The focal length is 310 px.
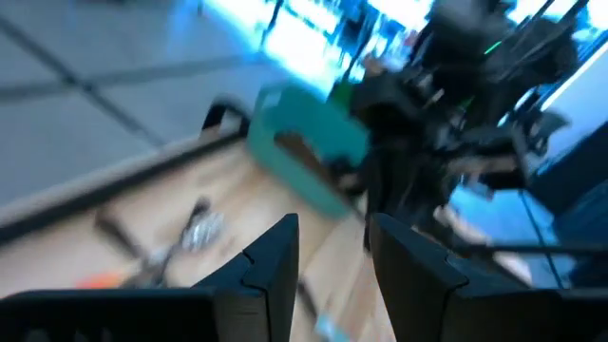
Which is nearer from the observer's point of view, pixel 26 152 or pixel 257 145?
pixel 257 145

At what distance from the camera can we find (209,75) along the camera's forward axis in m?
2.62

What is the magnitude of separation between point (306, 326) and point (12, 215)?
1.106 ft

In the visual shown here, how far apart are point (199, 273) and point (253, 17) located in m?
4.65

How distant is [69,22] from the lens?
7.344ft

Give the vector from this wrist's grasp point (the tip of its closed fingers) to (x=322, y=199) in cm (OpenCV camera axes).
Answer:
(1.7, 2.6, 42.5)

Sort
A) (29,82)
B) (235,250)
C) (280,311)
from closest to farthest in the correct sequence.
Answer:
1. (280,311)
2. (235,250)
3. (29,82)

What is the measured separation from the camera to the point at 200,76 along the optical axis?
8.308 feet

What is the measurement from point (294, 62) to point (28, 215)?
12.400 ft

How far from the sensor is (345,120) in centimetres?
63.9

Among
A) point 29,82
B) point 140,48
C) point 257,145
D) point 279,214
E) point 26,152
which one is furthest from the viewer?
point 140,48

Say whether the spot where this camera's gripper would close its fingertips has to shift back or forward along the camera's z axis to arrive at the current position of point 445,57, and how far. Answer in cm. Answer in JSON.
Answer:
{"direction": "forward", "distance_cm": 15.5}

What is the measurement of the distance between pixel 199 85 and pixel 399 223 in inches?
101.23

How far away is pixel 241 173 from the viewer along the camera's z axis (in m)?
0.54

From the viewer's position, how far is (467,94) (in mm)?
293

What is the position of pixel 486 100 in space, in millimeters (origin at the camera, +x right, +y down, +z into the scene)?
(179, -73, 304)

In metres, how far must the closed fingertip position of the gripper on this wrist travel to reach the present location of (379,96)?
0.17

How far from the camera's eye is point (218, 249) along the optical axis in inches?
15.86

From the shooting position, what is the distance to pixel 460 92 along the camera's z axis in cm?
28.8

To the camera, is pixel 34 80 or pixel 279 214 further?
pixel 34 80

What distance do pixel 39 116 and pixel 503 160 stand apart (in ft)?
6.30

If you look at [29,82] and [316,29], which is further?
[316,29]

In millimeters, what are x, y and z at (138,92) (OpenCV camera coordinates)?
(-1093, -528, 1977)

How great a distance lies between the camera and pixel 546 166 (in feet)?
11.78

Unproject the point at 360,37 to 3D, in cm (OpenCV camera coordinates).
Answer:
(68.0, -174.1, 390.6)

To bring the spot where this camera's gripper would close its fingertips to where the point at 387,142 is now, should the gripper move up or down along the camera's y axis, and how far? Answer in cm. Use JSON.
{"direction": "up", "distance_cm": 4.8}

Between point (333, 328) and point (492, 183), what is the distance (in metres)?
0.27
